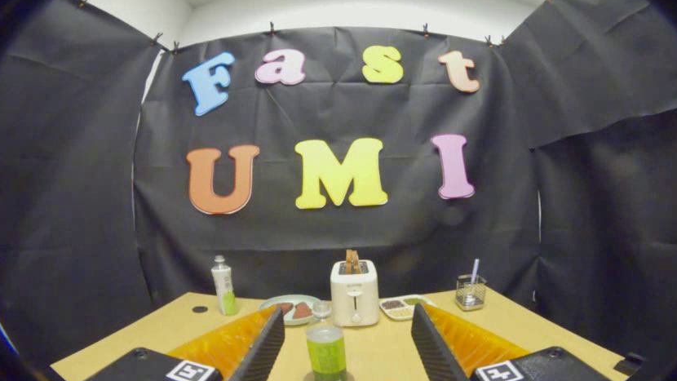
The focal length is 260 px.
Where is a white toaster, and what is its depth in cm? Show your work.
Position in the image: (355, 286)
Opposite edges: (331, 294), (377, 292)
Span in pixels = √((377 − 331)² + (294 − 292)²) = 46 px
Real span ≈ 11.7 cm
Depth = focal length × real span ÷ span in pixels = 260 × 11.7 ÷ 46 = 66.1 cm
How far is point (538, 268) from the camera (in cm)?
95.9
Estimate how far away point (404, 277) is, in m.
0.953
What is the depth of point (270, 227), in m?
0.923
